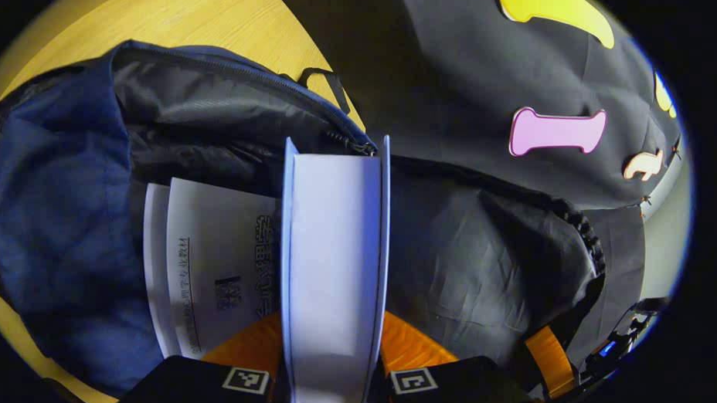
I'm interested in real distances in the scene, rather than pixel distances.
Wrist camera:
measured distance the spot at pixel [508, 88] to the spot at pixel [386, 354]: 44.7 cm.
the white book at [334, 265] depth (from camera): 9.6 cm.
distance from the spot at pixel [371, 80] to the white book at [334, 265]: 45.2 cm.
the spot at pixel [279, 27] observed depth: 26.2 cm.
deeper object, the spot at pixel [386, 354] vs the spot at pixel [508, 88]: The spot at pixel [508, 88].
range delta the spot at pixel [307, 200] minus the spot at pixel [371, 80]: -33.1 cm.
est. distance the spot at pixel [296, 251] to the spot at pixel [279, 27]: 37.0 cm.
